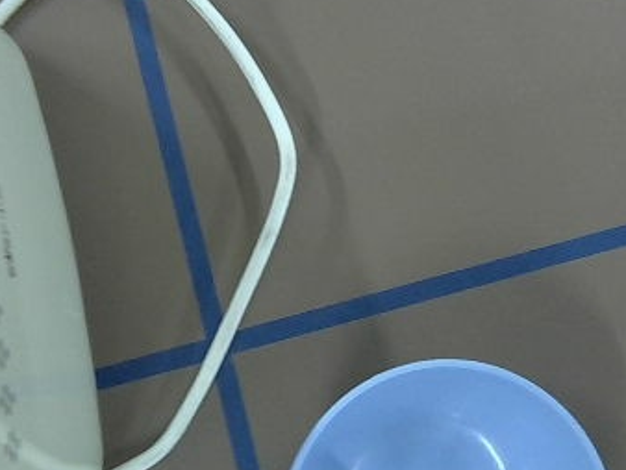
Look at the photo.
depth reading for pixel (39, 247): 330 mm
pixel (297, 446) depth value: 411 mm
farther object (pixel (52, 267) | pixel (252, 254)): pixel (252, 254)
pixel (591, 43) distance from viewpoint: 427 mm
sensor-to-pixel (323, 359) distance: 412 mm
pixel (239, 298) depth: 400 mm
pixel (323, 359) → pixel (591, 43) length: 207 mm
